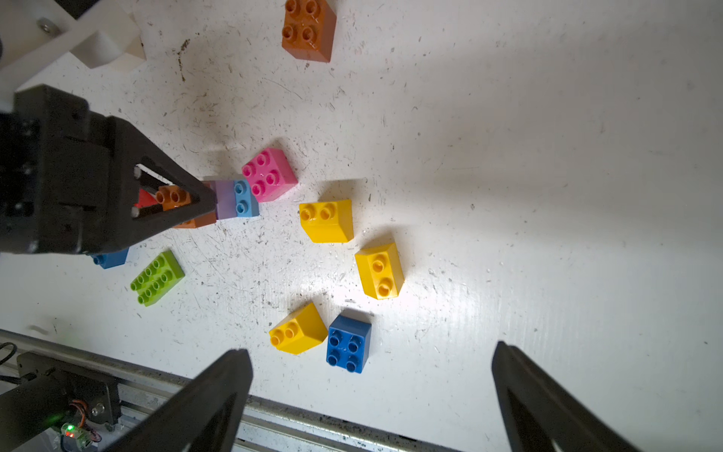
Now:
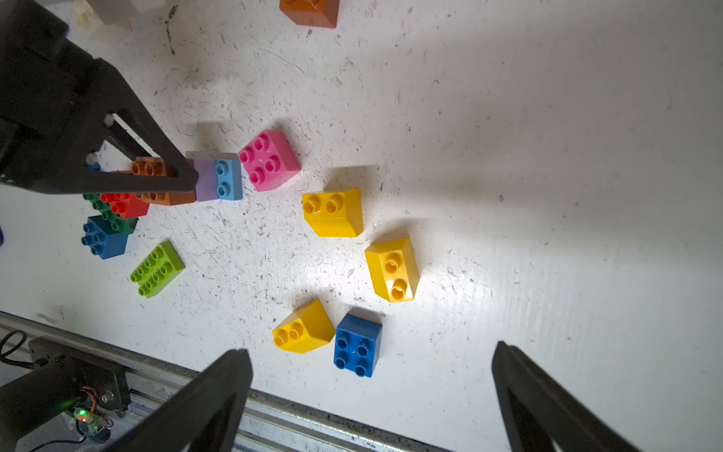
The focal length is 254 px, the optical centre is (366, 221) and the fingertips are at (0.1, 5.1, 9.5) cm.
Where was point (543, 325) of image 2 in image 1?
[513, 318]
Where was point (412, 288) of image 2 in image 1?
[397, 286]
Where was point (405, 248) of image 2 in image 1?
[391, 250]
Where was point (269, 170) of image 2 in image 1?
[269, 183]
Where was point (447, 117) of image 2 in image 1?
[425, 138]
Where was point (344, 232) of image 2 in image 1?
[337, 238]
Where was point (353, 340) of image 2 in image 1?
[345, 338]
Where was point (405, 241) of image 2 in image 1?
[391, 245]
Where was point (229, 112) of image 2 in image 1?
[233, 131]
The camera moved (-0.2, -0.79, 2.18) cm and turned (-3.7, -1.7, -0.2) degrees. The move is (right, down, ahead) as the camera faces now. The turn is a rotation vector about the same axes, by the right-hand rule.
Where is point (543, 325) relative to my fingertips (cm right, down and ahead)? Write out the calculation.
In image 1: (513, 318)
Lens distortion: small
With the camera's turn undone = (513, 318) rotated by (3.7, 1.7, 0.2) degrees = (519, 302)
Disparity in x = 519 - 543 = -24 px
Pixels from centre = 519 - 366 = 153 px
Depth = (focal length · move right - pixels from centre · move ahead) / disparity = (254 · (-0.2) - 153 · 2.18) / (-24) = (-50.8 - 333.54) / (-24) = -384.34 / (-24) = 16.0 cm
Right of the camera ≈ 11.2 cm
Down from the camera ≈ 6.1 cm
Offset = (right, down, depth) - fingertips = (11.2, 6.1, 16.0) - (0.1, 5.1, 9.5) = (11.1, 1.0, 6.5) cm
Between the fingers? no
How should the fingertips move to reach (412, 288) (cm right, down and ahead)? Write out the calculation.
In image 1: (397, 286)
Lens distortion: small
With the camera's turn undone = (397, 286) rotated by (3.7, 1.7, 0.2) degrees = (404, 269)
Disparity in y = 269 - 288 = -19 px
Pixels from centre = 269 - 221 = 48 px
Depth = (focal length · move down - pixels from centre · move ahead) / disparity = (254 · (-0.79) - 48 · 2.18) / (-19) = (-200.66 - 104.64) / (-19) = -305.3 / (-19) = 16.1 cm
Right of the camera ≈ 2.9 cm
Down from the camera ≈ 4.0 cm
Offset = (right, down, depth) - fingertips = (2.9, 4.0, 16.1) - (0.1, 5.1, 9.5) = (2.8, -1.1, 6.6) cm
Between the fingers? no
